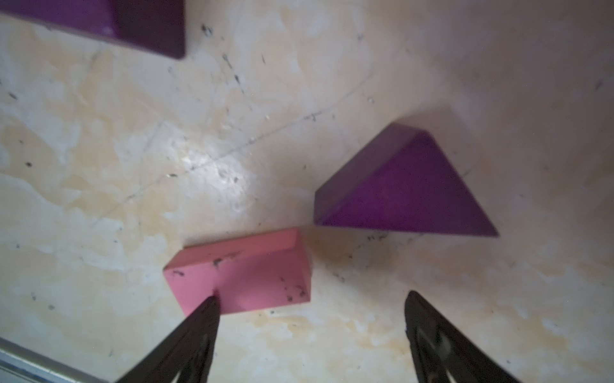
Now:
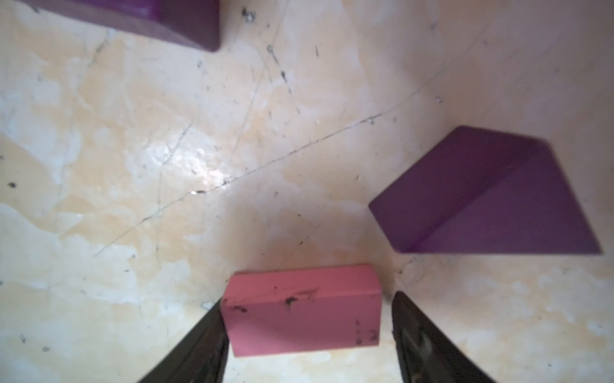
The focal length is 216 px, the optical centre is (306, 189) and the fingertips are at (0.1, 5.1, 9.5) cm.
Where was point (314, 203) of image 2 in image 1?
[268, 189]
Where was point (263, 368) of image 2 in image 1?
[231, 340]
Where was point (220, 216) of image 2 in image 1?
[190, 196]
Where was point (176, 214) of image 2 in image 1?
[154, 194]
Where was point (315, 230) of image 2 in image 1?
[270, 213]
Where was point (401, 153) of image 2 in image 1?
[341, 147]
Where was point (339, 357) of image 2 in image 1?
[300, 336]
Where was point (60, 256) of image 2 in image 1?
[63, 226]
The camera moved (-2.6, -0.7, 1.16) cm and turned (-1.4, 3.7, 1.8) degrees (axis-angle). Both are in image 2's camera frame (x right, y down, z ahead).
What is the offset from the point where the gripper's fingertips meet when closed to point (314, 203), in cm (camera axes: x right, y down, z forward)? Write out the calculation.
In image 1: (268, 189)
Lens distortion: small
With the camera's turn undone = (268, 189) rotated by (1.4, -3.7, -1.8) degrees = (253, 185)
Shift in x = 253 - 314 = -61 px
Pixels from centre = 253 - 306 = -53 px
Depth = (focal length * move right - pixels from centre * move ahead) / shift = (216 * (-2.6) - (-53) * 1.16) / (-61) = (-561.6 - (-61.48)) / (-61) = -500.12 / (-61) = 8.2 cm
Right of the camera = (x - centre x) * depth / focal length = (314 - 306) * 8.2 / 216 = 0.3 cm
Down from the camera = (y - centre y) * depth / focal length = (203 - 189) * 8.2 / 216 = 0.5 cm
Offset = (right, down, depth) - fingertips = (0.3, 0.5, 8.2) - (0.1, 5.1, 9.5) = (0.2, -4.6, -1.3) cm
Between the fingers? no
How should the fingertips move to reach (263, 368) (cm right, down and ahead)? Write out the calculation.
In image 1: (231, 340)
Lens distortion: small
With the camera's turn undone = (231, 340) rotated by (1.4, -3.7, -1.8) degrees = (221, 338)
Shift in x = 221 - 263 = -42 px
Pixels from centre = 221 - 306 = -85 px
Depth = (focal length * move right - pixels from centre * move ahead) / shift = (216 * (-2.6) - (-85) * 1.16) / (-42) = (-561.6 - (-98.6)) / (-42) = -463 / (-42) = 11.0 cm
Right of the camera: about -2.2 cm
Down from the camera: about 8.5 cm
Offset = (right, down, depth) - fingertips = (-2.2, 8.5, 11.0) - (0.1, 5.1, 9.5) = (-2.3, 3.4, 1.5) cm
Between the fingers? no
